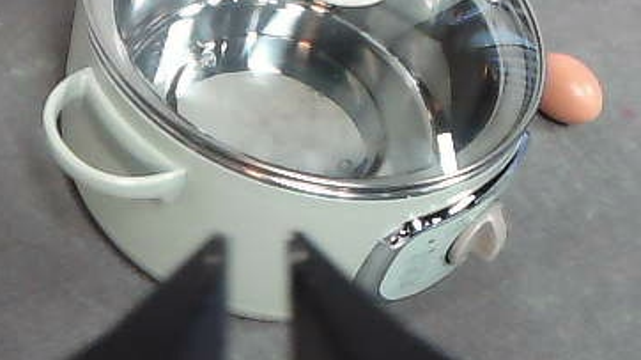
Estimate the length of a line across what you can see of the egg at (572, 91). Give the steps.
Actual size ≈ 4.8 cm
Edge pixels: (569, 123), (577, 58)
Size in pixels = sqrt((577 - 569)^2 + (123 - 58)^2) = 65 px
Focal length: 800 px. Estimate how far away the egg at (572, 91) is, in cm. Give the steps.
Depth = focal length * actual size / size in pixels = 800 * 4.8 / 65 = 59.1 cm
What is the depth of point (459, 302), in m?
0.47
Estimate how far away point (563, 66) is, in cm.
57.9
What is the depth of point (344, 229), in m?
0.35
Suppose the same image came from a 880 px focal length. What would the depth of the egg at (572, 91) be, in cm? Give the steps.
Depth = focal length * actual size / size in pixels = 880 * 4.8 / 65 = 65.0 cm
